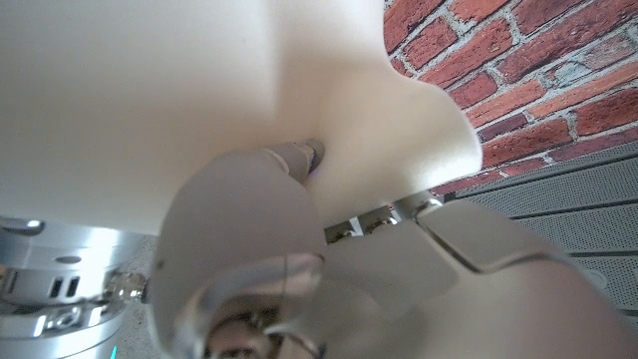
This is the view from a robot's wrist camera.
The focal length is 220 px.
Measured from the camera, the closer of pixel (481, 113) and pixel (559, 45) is pixel (559, 45).
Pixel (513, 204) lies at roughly 120.0 cm from the camera.
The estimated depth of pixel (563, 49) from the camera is 36.4 cm.
